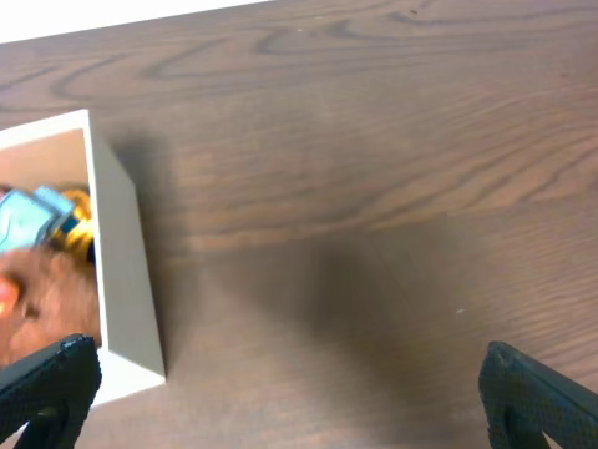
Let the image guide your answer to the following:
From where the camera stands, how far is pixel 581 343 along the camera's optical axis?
1.001ft

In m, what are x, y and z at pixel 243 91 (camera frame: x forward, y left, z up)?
(0.442, 0.061, 0.146)

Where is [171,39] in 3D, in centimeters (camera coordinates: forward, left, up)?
(48.9, 15.8, 22.8)

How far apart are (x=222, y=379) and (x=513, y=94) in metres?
0.401

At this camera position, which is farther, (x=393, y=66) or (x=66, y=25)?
(x=66, y=25)

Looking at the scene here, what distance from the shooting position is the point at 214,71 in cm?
45.9

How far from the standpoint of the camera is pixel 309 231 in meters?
0.357

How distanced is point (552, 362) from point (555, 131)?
22.8cm

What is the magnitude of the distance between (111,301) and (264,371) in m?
0.126

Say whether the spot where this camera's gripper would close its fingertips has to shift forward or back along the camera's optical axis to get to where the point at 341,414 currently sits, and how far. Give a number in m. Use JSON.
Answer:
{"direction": "forward", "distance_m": 0.190}

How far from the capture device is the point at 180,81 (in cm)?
45.3

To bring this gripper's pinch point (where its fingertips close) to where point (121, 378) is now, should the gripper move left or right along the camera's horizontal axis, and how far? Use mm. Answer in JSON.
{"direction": "left", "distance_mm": 111}

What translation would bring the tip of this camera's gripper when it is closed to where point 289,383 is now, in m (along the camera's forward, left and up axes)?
(0.201, 0.003, -0.082)

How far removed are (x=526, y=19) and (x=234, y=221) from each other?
0.429m

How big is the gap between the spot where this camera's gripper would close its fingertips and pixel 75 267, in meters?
0.204

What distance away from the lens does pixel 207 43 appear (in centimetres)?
48.4

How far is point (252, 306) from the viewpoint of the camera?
325 millimetres

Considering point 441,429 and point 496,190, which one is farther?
point 496,190

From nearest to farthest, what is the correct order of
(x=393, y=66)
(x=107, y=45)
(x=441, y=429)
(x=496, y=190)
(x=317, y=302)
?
1. (x=441, y=429)
2. (x=317, y=302)
3. (x=496, y=190)
4. (x=393, y=66)
5. (x=107, y=45)

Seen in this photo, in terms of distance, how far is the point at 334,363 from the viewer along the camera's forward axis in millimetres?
302

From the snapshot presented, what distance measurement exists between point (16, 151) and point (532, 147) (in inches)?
17.64

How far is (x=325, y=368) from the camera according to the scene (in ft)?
0.987

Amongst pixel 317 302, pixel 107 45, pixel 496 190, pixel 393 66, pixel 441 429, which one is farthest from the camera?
pixel 107 45

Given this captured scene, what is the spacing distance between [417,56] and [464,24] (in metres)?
0.084

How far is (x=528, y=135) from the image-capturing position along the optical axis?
402 mm

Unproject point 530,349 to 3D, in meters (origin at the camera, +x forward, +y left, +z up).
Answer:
(0.304, -0.171, -0.093)
